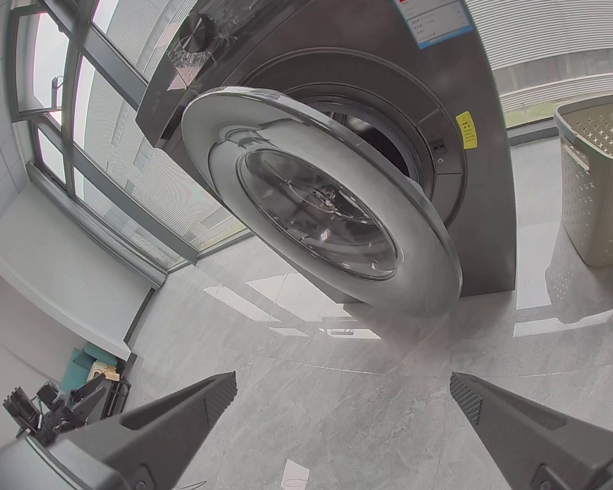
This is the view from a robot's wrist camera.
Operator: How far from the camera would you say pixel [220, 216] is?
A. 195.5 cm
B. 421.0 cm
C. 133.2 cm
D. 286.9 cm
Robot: A
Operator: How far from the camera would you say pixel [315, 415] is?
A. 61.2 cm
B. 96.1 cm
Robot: A
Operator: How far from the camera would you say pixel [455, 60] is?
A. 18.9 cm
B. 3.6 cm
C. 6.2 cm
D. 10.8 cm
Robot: A
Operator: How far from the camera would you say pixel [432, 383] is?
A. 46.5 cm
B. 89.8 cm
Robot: A
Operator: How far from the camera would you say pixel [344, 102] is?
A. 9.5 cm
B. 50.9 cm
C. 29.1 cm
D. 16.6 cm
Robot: C
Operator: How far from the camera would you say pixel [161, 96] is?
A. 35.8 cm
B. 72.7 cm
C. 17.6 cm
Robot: A
